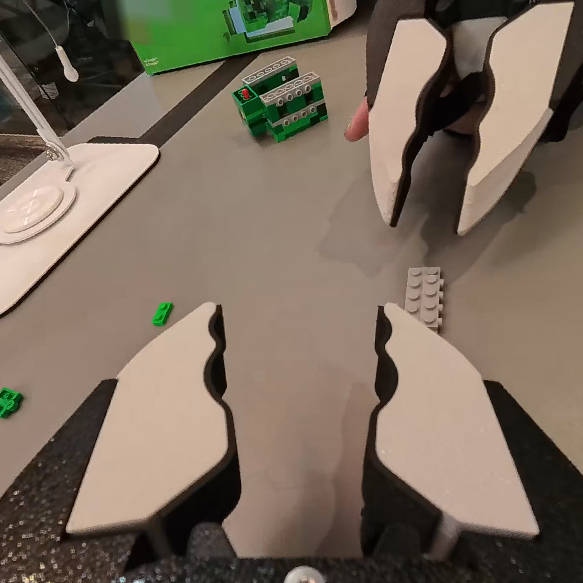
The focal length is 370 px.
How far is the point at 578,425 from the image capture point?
0.132m

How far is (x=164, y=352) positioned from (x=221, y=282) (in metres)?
0.143

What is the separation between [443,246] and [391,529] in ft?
0.584

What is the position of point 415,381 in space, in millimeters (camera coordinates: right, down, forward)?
(30, 22, 88)

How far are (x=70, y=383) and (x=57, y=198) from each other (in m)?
0.214

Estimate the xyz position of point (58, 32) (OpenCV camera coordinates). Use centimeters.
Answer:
(-138.4, -152.0, 245.4)

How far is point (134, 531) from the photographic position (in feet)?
0.188

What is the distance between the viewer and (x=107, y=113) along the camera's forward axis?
50.7 cm

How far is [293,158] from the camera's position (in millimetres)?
310

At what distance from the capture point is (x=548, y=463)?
0.067 metres

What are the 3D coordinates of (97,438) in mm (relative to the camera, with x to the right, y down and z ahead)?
(-39, 30, 73)

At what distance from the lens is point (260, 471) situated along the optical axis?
155 mm

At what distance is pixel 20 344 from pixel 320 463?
0.229m

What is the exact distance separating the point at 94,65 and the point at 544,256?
3.429 metres

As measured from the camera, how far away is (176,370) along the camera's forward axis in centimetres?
9.3

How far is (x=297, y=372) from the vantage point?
0.182 meters

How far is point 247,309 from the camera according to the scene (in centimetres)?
21.9
